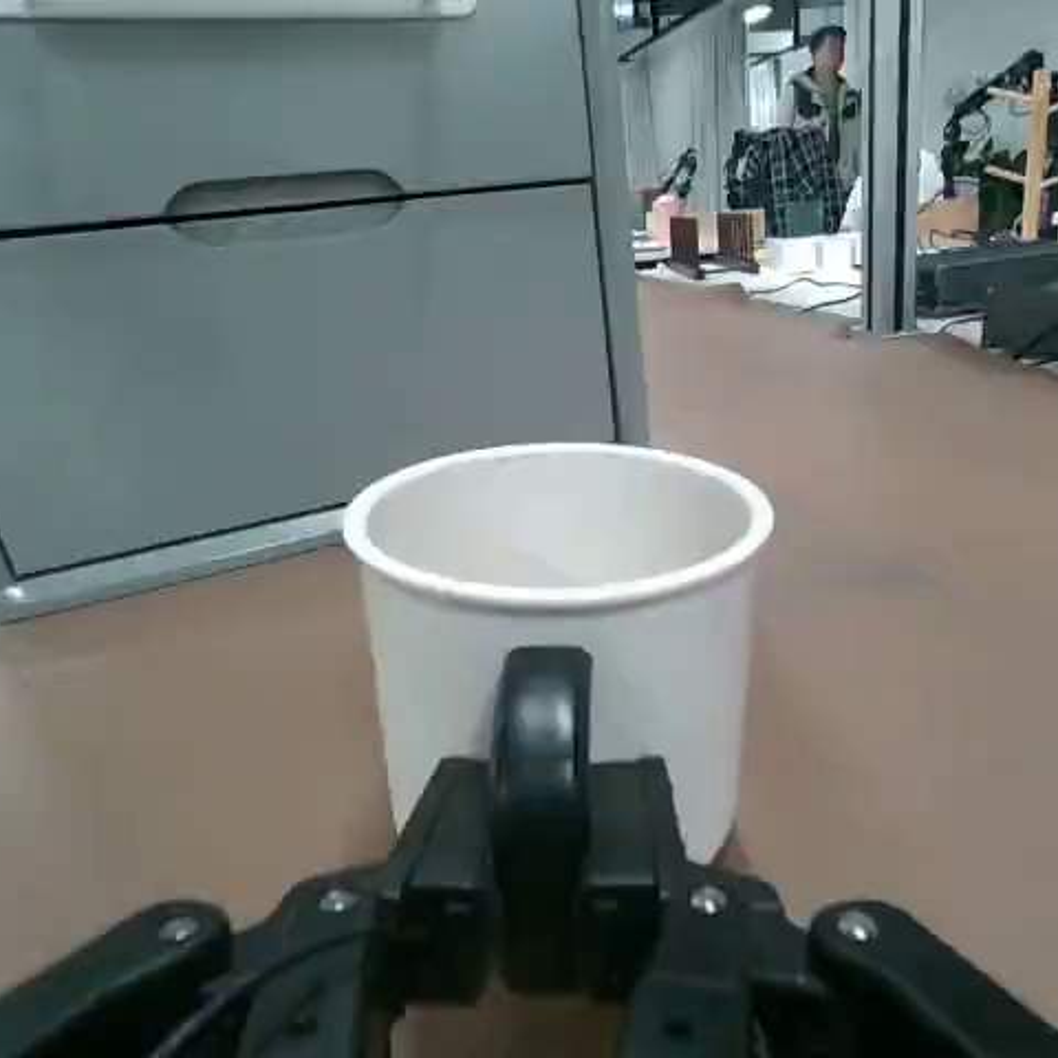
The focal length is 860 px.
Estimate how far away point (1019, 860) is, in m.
0.20
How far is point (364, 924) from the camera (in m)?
0.10
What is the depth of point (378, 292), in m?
0.42
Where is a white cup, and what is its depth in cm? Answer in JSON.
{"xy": [607, 549], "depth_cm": 23.7}
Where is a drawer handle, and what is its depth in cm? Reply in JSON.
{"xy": [307, 203], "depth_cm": 39.8}
